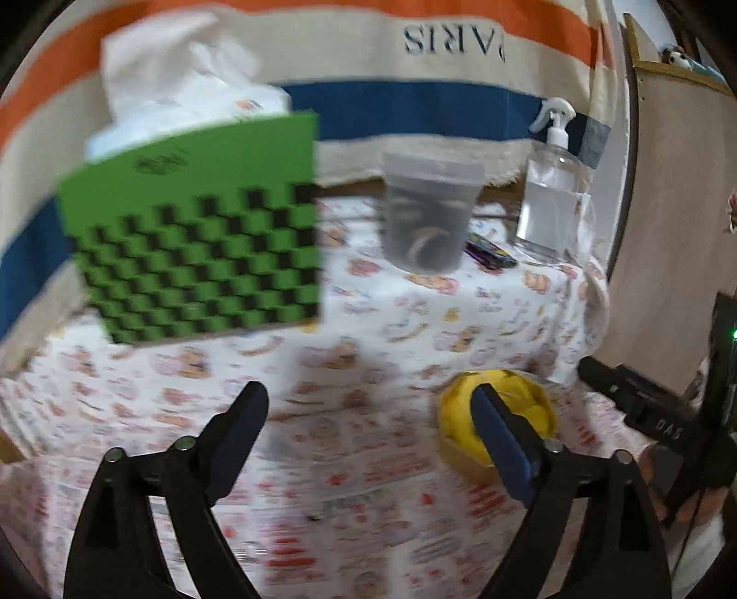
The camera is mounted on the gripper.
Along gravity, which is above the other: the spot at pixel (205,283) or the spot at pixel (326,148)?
spot at pixel (326,148)

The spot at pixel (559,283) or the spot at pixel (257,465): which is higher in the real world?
spot at pixel (559,283)

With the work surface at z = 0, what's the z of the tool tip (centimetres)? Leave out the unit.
15.0

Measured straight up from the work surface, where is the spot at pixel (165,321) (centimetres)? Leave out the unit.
15.4

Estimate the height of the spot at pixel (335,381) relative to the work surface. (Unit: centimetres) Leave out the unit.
5.0

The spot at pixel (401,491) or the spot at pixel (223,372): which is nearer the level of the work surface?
spot at pixel (401,491)

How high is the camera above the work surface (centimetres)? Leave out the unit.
25.0

